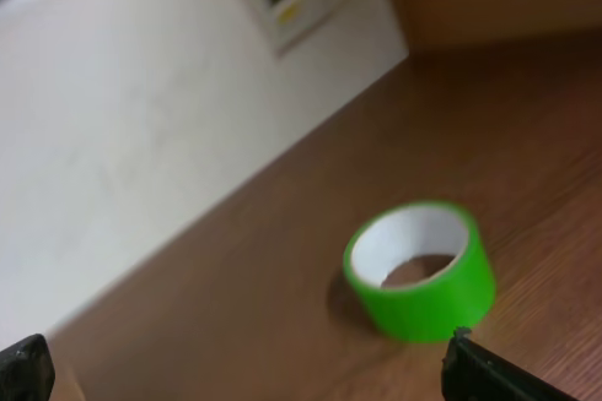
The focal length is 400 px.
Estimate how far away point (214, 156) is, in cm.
62.8
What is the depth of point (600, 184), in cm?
28.4
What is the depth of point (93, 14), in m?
0.517
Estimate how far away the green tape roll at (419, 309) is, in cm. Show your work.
Real size ≈ 8.2 cm
Opposite edges: (363, 302), (481, 243)
Apparent size = √((481 - 363)² + (302 - 243)²) = 132 px
Depth = focal length × real size / apparent size = 400 × 8.2 / 132 = 24.8 cm
